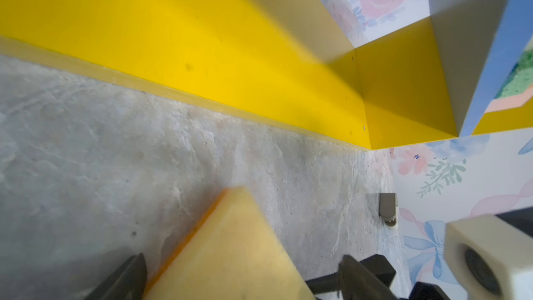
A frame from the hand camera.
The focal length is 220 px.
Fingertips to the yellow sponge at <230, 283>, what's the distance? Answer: 1.9 centimeters
